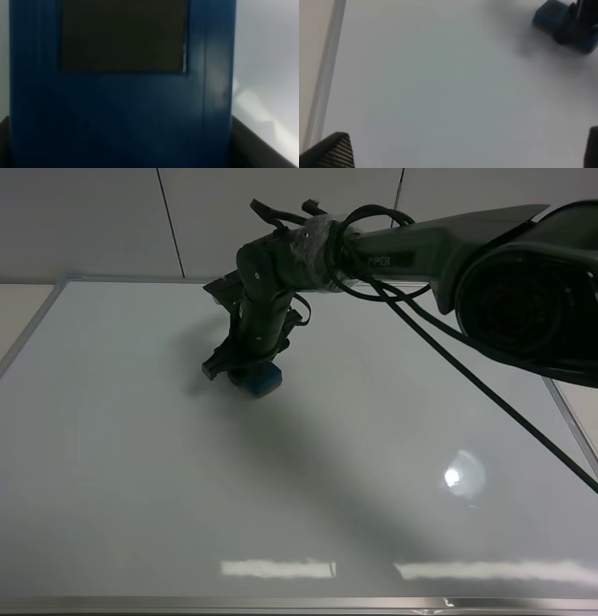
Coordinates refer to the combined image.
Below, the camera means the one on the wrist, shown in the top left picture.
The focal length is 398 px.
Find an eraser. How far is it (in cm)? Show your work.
Position in the image: (121, 78)
Edges: (10, 78), (232, 78)
Size in the image = 232 - 10 = 222 px
Real size: about 5.5 cm
Depth = focal length * real size / size in the image = 398 * 5.5 / 222 = 9.9 cm
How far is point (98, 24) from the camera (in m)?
0.10
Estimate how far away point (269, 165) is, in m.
0.10
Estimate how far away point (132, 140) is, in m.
0.10
